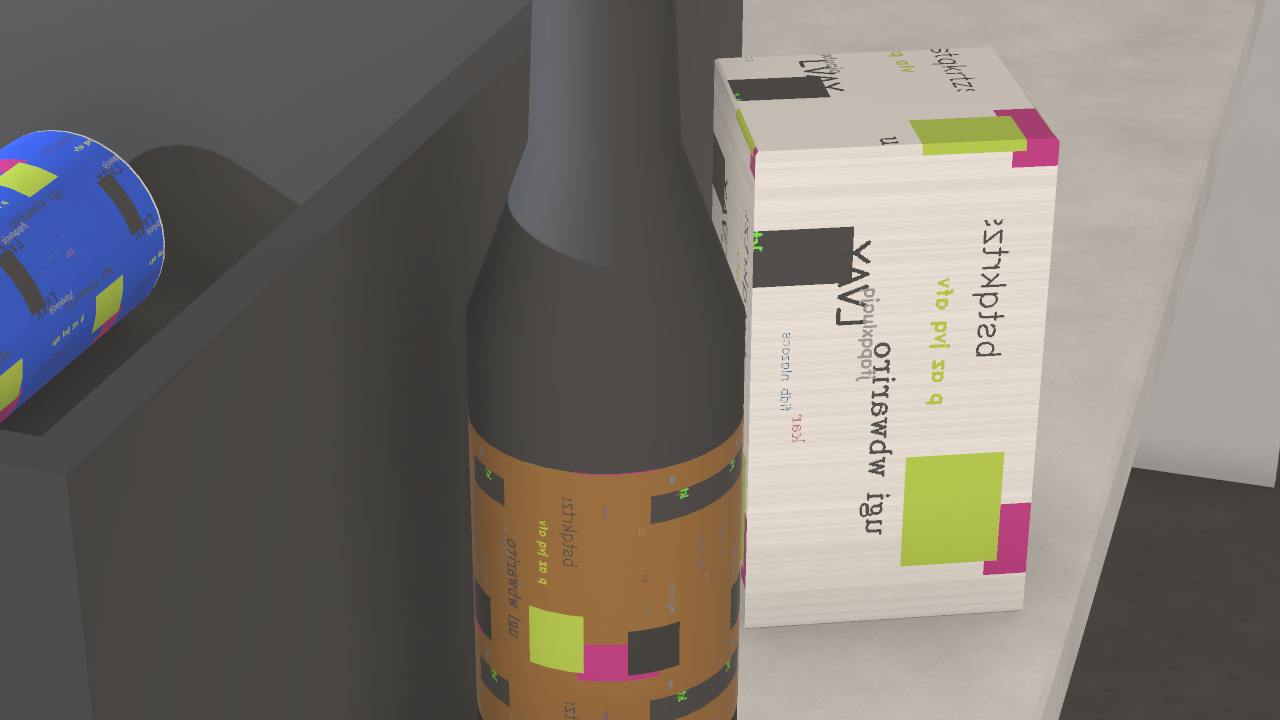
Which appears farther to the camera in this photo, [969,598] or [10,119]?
[10,119]

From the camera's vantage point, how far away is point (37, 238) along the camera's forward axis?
2.582ft

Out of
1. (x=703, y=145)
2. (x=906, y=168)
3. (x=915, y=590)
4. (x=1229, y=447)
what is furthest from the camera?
(x=1229, y=447)

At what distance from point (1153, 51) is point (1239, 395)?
3.776 ft

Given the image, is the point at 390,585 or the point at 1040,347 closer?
the point at 390,585

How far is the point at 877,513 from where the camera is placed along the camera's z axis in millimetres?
692

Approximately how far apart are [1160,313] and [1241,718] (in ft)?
3.662

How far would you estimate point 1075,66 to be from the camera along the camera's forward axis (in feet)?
3.576

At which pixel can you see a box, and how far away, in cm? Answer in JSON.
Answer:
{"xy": [885, 328], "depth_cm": 66.8}

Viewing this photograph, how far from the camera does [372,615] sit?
1.882ft

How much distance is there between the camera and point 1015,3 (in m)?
1.161

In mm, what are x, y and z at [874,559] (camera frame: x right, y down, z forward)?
(62, 53, 699)

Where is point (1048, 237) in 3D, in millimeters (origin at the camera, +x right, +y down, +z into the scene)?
(103, -31, 662)

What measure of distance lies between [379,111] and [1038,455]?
0.235 metres

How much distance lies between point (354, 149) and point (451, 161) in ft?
0.896

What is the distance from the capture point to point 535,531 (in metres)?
0.556

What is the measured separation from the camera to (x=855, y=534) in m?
0.694

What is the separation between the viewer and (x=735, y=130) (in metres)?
0.672
